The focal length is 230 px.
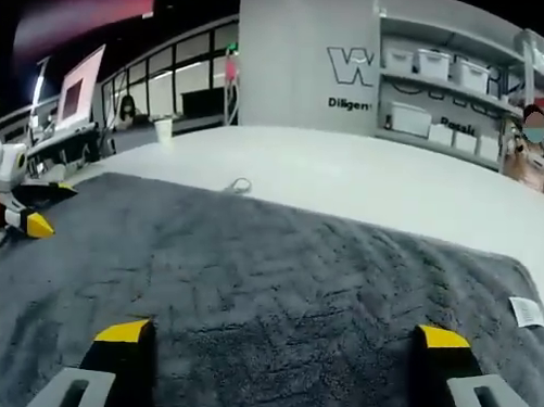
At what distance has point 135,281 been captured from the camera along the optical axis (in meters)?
0.138

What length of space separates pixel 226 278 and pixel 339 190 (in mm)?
207

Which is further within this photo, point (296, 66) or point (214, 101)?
point (214, 101)

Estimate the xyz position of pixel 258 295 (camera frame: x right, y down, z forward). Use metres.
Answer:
(-0.008, 0.056, 0.132)

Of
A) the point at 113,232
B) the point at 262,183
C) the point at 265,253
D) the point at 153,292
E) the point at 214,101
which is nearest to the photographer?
the point at 153,292

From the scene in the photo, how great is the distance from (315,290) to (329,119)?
8.705 feet

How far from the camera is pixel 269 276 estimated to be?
5.85 inches

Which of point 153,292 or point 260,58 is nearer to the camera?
point 153,292

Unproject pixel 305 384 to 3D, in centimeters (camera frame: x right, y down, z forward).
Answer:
(1.5, 8.1, 7.9)

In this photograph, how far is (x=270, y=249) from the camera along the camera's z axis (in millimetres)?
176

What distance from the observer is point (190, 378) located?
80 millimetres

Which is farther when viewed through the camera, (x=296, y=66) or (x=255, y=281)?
(x=296, y=66)

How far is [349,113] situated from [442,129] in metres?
1.073

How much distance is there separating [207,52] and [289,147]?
3.864m

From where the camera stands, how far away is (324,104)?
8.048ft

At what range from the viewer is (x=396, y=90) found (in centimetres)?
199.8

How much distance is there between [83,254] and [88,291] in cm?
6.1

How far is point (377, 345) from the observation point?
9.4cm

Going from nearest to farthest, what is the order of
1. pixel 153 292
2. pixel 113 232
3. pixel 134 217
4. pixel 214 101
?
pixel 153 292, pixel 113 232, pixel 134 217, pixel 214 101

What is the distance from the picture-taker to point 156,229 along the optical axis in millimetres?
204

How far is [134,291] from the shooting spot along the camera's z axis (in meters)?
0.129

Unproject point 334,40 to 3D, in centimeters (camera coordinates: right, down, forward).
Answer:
(69.7, -188.5, 207.8)

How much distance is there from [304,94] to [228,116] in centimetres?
95.9
